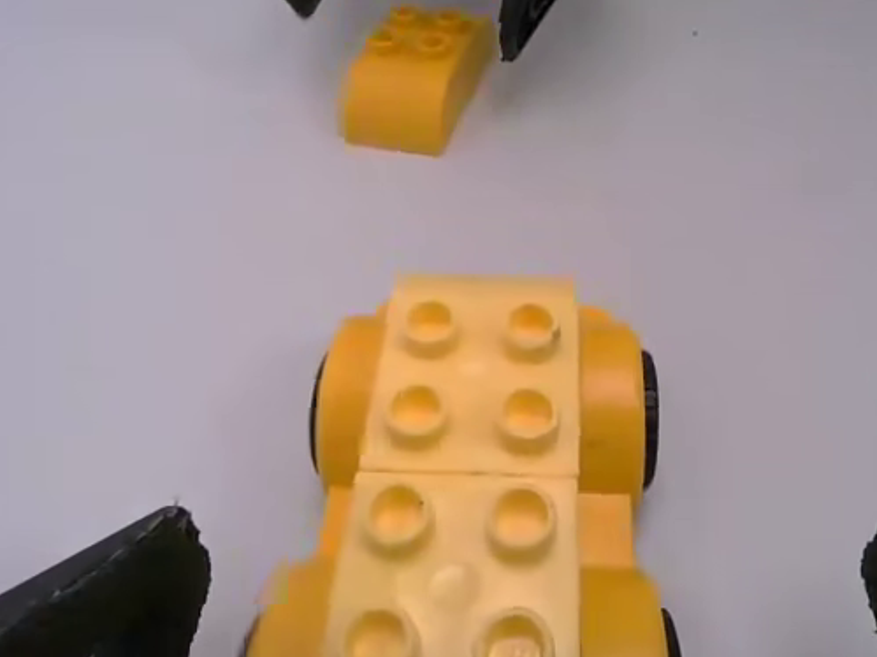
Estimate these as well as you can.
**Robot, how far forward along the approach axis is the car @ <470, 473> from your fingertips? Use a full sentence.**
Only counting the approach direction, the car @ <470, 473> is forward of the fingertip plane by 7 millimeters.

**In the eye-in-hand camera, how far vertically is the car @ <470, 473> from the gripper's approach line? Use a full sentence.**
In the end effector frame, the vertical misalignment between the approach axis and the car @ <470, 473> is 8 millimeters up.

